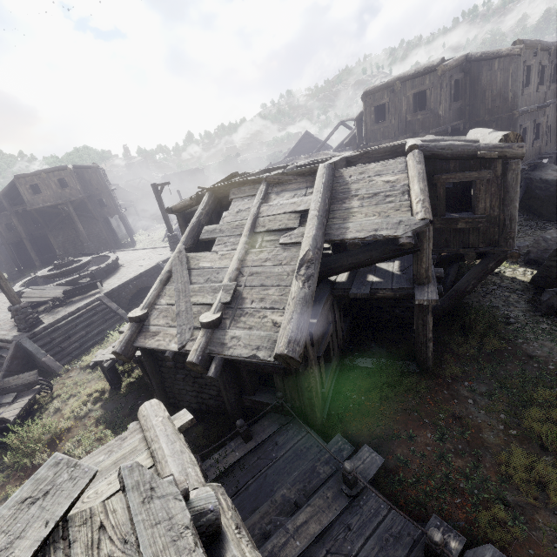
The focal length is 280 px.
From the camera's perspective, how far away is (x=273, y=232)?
7910 mm

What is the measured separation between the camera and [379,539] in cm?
460

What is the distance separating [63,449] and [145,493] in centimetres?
833

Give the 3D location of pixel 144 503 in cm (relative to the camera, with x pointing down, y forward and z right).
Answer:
(178, 220, -106)

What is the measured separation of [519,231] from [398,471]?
15675 millimetres

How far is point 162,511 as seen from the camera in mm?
2184

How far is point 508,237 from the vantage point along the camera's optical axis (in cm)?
770

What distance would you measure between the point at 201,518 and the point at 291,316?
361 cm

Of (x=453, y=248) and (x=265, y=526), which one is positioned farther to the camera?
(x=453, y=248)

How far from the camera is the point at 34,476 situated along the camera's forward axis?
2.09m

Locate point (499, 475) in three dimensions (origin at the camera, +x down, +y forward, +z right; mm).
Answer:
(3791, 5355, 4243)

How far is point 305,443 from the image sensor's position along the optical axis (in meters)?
6.45

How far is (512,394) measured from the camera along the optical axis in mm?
6719

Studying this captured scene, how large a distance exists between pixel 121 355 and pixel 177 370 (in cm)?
155

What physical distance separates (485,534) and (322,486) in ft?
8.97

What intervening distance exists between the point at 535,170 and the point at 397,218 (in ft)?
54.9

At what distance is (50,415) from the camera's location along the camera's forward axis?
941 cm

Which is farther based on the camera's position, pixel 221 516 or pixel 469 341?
pixel 469 341

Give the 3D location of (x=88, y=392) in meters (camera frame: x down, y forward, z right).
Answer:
(4.08, 9.94, -6.79)

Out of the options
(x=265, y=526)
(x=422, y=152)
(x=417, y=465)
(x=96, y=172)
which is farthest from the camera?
(x=96, y=172)

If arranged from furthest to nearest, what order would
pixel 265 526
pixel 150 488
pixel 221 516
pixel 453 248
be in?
pixel 453 248, pixel 265 526, pixel 221 516, pixel 150 488

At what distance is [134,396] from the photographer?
9461 millimetres
